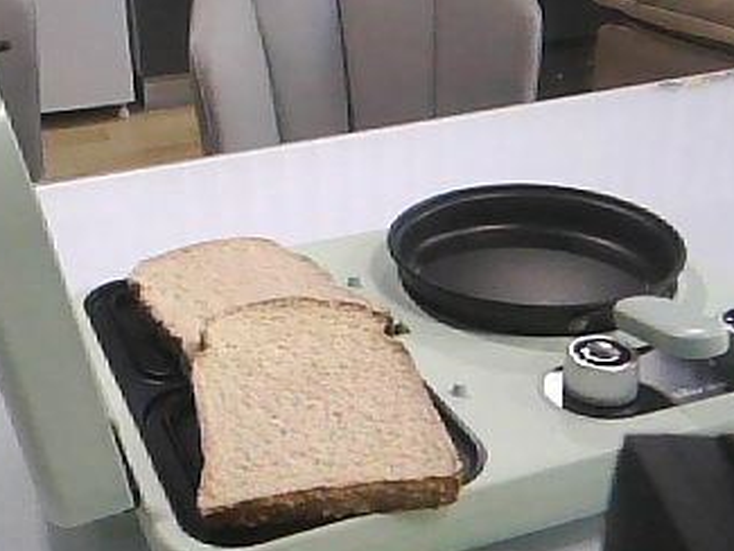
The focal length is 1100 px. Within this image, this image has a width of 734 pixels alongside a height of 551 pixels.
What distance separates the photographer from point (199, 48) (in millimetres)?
1343

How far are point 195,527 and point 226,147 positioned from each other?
97.9cm

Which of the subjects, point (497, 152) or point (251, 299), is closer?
point (251, 299)

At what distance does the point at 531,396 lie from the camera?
52.7 centimetres

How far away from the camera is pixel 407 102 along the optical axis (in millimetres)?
1526

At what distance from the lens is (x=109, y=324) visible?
1.954 ft

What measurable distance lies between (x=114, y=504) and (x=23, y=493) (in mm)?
176

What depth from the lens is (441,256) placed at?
66.7 cm

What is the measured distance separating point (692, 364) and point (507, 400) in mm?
93

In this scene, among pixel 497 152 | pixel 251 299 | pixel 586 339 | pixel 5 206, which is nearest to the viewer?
pixel 5 206

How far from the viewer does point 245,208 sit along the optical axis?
34.59 inches

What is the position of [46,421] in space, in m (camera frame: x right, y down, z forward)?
(-0.108, 0.049, 0.369)

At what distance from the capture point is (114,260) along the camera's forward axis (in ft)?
2.594

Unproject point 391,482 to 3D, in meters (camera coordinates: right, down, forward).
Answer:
(0.010, 0.082, 0.444)

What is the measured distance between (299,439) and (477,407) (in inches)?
3.77

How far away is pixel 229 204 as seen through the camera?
0.884m

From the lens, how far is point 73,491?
1.269ft

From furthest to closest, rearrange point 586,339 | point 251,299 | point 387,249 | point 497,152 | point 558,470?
point 497,152, point 387,249, point 251,299, point 586,339, point 558,470

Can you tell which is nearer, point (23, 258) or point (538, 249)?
point (23, 258)

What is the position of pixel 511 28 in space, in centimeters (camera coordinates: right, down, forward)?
(18.9, -32.4, 145.7)

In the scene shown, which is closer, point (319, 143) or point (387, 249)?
point (387, 249)

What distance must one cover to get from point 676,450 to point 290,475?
1.155 feet

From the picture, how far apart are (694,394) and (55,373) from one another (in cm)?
30.5
